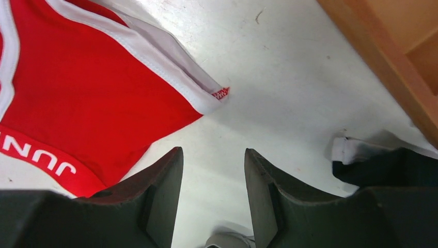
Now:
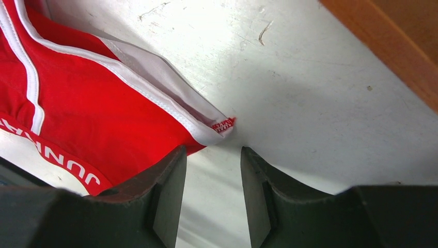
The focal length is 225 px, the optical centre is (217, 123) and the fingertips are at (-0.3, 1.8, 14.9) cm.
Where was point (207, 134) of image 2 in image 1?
[208, 102]
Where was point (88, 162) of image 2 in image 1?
[62, 149]
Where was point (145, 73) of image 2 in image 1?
[157, 45]
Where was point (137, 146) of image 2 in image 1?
[129, 123]
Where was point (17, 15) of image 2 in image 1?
out of view
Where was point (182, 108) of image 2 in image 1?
[190, 78]
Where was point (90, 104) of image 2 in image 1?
[82, 81]
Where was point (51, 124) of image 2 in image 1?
[21, 108]
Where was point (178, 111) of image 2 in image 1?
[185, 81]
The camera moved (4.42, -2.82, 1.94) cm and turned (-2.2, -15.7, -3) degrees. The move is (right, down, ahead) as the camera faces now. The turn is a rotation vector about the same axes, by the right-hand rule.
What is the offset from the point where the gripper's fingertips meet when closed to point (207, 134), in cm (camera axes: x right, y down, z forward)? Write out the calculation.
Same point in image 1: (208, 102)
Lens distortion: small
Corrected for the turn = (208, 102) rotated by (2.2, 15.7, 3) degrees = (272, 94)
Shift in x = 272 - 207 = 65 px
Pixels from centre = 272 - 217 = 55 px
Depth = (focal length * move right - pixels from centre * move ahead) / shift = (225 * 4.42 - 55 * 1.94) / 65 = (994.5 - 106.7) / 65 = 887.8 / 65 = 13.7 cm
Right of the camera = (x - centre x) * depth / focal length = (207 - 217) * 13.7 / 225 = -0.6 cm
Down from the camera = (y - centre y) * depth / focal length = (134 - 123) * 13.7 / 225 = 0.7 cm
From the fingertips = (right, down, depth) - fingertips = (-0.6, 0.7, 13.7) - (-0.3, 1.8, 14.9) = (-0.3, -1.1, -1.2) cm
Between the fingers? maybe
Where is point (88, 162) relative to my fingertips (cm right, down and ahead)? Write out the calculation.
Same point in image 1: (62, 149)
Lens distortion: small
Corrected for the turn = (62, 149) rotated by (2.2, 15.7, 3) degrees = (140, 132)
Shift in x = 140 - 88 = 52 px
Pixels from centre = 140 - 217 = -77 px
Depth = (focal length * move right - pixels from centre * move ahead) / shift = (225 * 4.42 - (-77) * 1.94) / 52 = (994.5 - (-149.38)) / 52 = 1143.88 / 52 = 22.0 cm
Right of the camera = (x - centre x) * depth / focal length = (88 - 217) * 22.0 / 225 = -12.6 cm
Down from the camera = (y - centre y) * depth / focal length = (162 - 123) * 22.0 / 225 = 3.8 cm
From the fingertips = (right, down, depth) - fingertips = (-12.6, 3.8, 22.0) - (-0.3, 1.8, 14.9) = (-12.3, 2.0, 7.1) cm
Between the fingers? no
